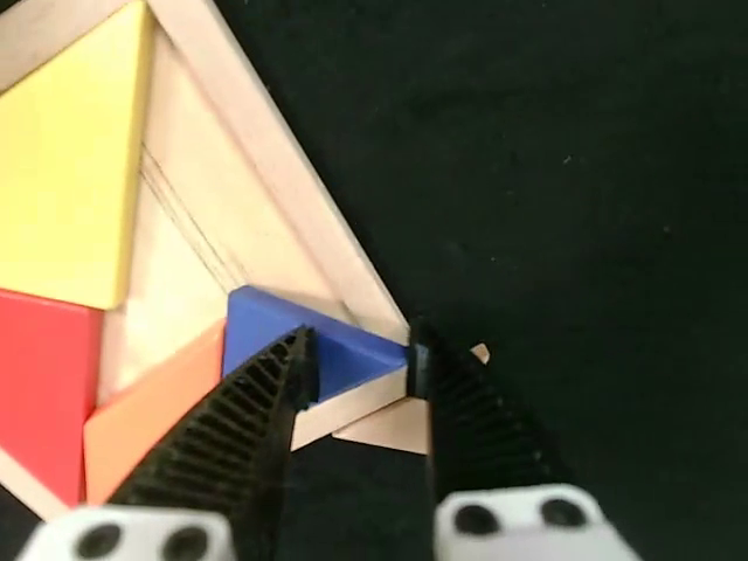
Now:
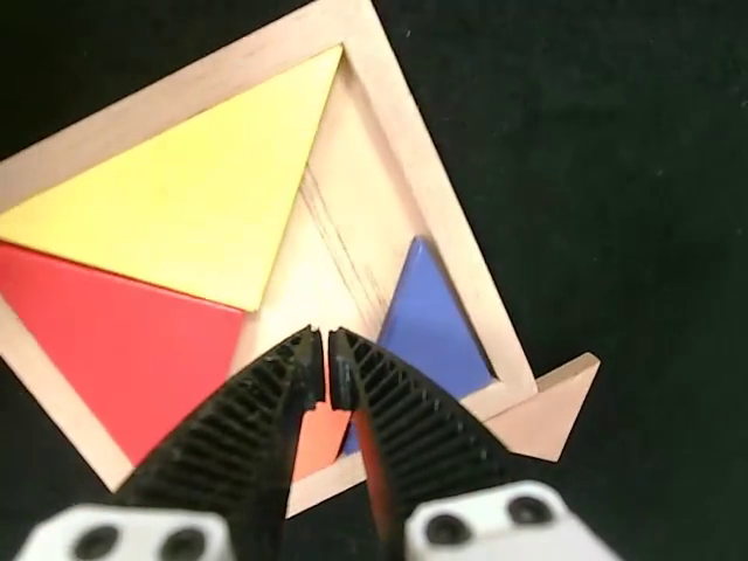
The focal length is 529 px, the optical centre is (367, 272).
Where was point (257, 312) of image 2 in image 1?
[122, 306]
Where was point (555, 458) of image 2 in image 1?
hidden
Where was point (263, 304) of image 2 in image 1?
[127, 297]
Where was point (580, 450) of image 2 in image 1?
hidden
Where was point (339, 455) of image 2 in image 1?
hidden
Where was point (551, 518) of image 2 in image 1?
on the gripper
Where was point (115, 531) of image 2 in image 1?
on the gripper
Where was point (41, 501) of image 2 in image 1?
out of view
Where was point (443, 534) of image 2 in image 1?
on the gripper
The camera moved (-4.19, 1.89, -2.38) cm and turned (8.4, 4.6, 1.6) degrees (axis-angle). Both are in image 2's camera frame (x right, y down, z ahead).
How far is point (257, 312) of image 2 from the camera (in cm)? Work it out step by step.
Match in image 1: (122, 306)
Lens distortion: small
With the camera's turn undone = (122, 306) rotated by (-8.4, -4.6, -1.6) degrees = (64, 396)
Shift in x = 64 - 257 = -193 px
Pixels from centre = 64 - 367 = -303 px
Depth = (focal length · move right - pixels from centre · move ahead) / shift = (529 · (-4.19) - (-303) · (-2.38)) / (-193) = (-2216.51 - 721.14) / (-193) = -2937.65 / (-193) = 15.2 cm
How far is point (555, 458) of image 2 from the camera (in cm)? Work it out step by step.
Match in image 1: hidden, so can't triangulate
Estimated depth ≈ 17.1 cm
